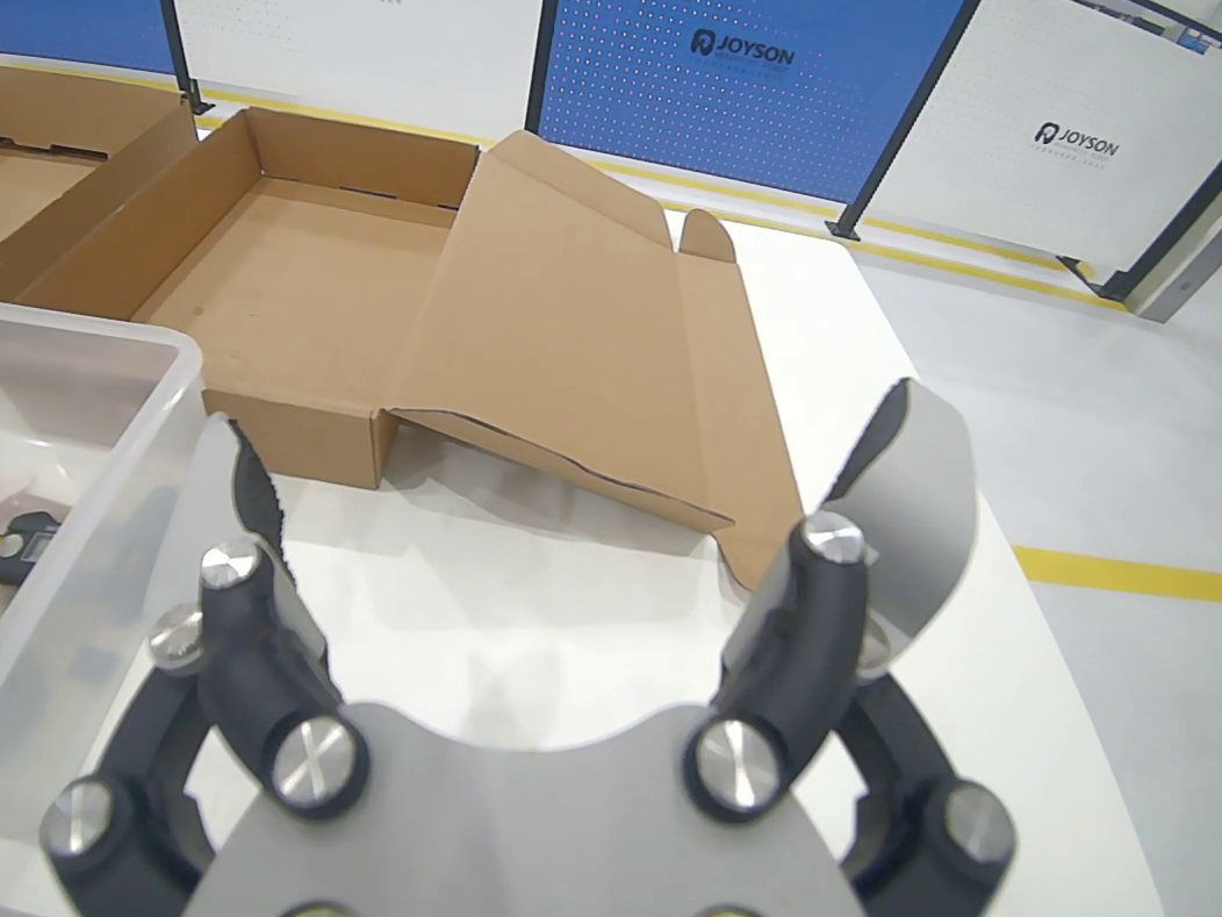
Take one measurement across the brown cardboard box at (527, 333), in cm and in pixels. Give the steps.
True size ≈ 48.1 cm
Opposite edges: (98, 229), (770, 392)
Apparent size = √((770 − 98)² + (392 − 229)²) = 691 px
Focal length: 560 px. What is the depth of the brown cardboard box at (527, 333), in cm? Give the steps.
Depth = focal length × true size ÷ apparent size = 560 × 48.1 ÷ 691 = 39.0 cm
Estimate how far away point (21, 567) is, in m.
0.242
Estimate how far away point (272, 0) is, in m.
2.095
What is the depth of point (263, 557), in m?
0.083
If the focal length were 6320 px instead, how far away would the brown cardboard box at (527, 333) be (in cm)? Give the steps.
Depth = focal length × true size ÷ apparent size = 6320 × 48.1 ÷ 691 = 439.9 cm
